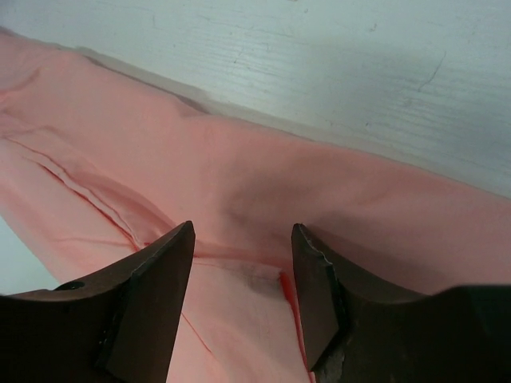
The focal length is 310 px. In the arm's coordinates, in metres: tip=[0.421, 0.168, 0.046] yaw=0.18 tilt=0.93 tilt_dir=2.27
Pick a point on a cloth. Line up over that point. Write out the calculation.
Cloth: at (108, 161)
Going straight down, the gripper lands at: (258, 226)
Offset right in the image: about -0.141 m
Offset up in the image: about 0.032 m
Image right, in the arm's axes = (cos(yaw), sin(yaw)) = (cos(0.18), sin(0.18)) = (0.984, 0.179)
Image up, in the arm's axes = (-sin(yaw), cos(yaw)) = (-0.179, 0.984)
Move = offset right * image right + offset up * image up = -0.141 * (0.984, 0.179) + 0.032 * (-0.179, 0.984) = (-0.144, 0.006) m
Goal = tip + move = (0.421, 0.168) + (-0.144, 0.006) = (0.277, 0.174) m
Length of the move = sqrt((-0.144)^2 + 0.006^2) = 0.144 m
Lined up before moving (within 0.02 m)? 0.144 >= 0.02, so no
